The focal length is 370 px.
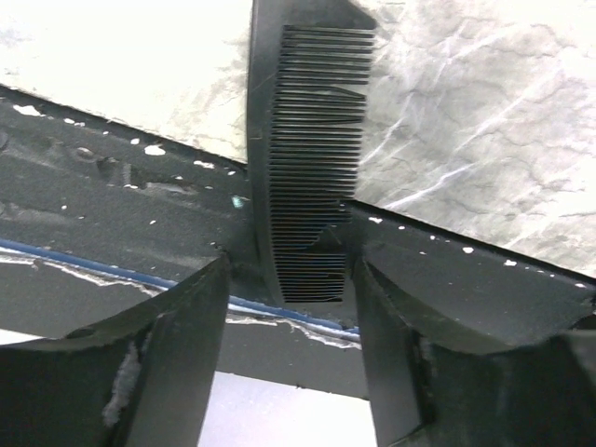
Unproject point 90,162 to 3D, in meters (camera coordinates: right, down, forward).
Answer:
(-0.072, -0.020, 0.122)

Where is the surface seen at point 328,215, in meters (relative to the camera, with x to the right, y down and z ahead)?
(0.008, -0.002, 0.134)

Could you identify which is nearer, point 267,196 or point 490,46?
point 490,46

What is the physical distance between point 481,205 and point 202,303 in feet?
0.336

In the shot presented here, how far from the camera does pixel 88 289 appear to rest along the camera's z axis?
0.152 m

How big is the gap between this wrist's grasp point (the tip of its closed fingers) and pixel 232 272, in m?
0.025

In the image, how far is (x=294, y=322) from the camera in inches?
6.51

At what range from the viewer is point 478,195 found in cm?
13.0

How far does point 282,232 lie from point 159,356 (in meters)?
0.068

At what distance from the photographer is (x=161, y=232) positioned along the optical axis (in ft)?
0.455

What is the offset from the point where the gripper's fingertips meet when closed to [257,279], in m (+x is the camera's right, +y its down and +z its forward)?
(-0.015, 0.006, 0.005)

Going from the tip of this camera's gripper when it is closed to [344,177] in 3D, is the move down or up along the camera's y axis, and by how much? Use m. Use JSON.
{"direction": "up", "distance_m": 0.033}

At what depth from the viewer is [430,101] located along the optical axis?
0.110 meters

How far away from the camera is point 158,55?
4.04 inches

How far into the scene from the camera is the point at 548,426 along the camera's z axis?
0.036 m

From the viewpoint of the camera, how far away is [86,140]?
0.117 metres

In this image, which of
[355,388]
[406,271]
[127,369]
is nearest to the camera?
[127,369]

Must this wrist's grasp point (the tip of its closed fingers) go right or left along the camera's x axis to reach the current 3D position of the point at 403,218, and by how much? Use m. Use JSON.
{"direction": "right", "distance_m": 0.042}

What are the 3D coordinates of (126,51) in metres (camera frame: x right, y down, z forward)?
(-0.050, -0.048, 0.102)

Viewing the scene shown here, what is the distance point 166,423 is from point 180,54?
0.095m

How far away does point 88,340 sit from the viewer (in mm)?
68

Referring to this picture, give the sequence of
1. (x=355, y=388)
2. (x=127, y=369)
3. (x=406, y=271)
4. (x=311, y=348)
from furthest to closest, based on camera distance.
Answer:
(x=355, y=388) > (x=311, y=348) > (x=406, y=271) > (x=127, y=369)

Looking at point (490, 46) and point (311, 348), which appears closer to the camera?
point (490, 46)

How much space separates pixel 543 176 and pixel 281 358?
0.452 feet

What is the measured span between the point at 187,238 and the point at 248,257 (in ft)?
0.080

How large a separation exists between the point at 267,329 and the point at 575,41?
0.495 feet
